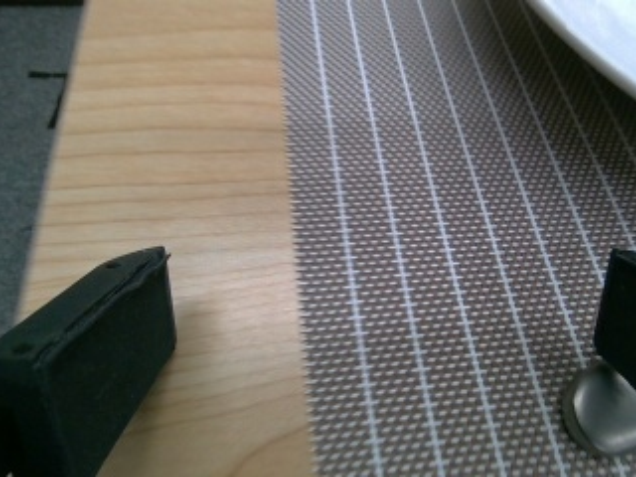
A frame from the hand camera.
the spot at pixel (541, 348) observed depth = 9.6cm
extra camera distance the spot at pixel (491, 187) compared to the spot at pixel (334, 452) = 2.8cm
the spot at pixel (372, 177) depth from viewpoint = 11.7cm
